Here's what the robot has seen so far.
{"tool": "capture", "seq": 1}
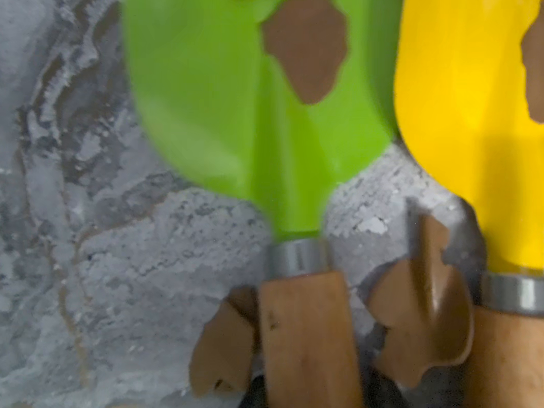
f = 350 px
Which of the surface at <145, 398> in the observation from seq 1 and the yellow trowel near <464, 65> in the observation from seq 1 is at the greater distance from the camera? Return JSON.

{"answer": "surface at <145, 398> in the observation from seq 1"}

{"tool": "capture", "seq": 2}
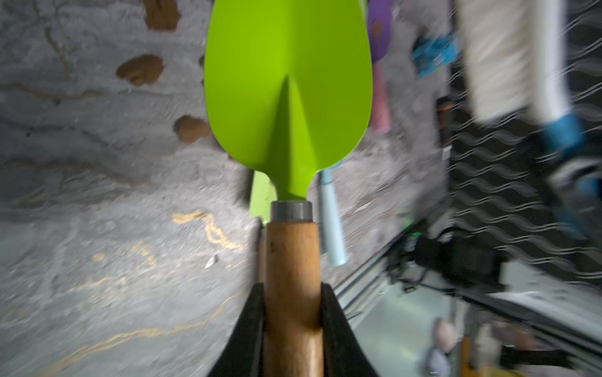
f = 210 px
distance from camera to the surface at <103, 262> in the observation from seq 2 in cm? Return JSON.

{"answer_cm": 14.9}

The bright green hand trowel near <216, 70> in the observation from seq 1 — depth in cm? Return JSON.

{"answer_cm": 9.8}

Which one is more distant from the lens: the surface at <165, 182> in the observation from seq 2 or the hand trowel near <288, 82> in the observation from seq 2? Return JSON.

{"answer": "surface at <165, 182> in the observation from seq 2"}

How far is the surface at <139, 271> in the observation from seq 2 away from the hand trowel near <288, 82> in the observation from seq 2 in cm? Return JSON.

{"answer_cm": 17.5}

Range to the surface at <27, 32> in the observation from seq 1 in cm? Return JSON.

{"answer_cm": 11.6}

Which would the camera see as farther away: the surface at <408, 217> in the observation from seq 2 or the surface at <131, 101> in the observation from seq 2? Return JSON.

{"answer": "surface at <408, 217> in the observation from seq 2"}

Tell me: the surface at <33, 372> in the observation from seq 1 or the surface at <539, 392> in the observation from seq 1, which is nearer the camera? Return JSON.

{"answer": "surface at <539, 392> in the observation from seq 1"}

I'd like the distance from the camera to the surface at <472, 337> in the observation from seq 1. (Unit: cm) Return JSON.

{"answer_cm": 7.2}

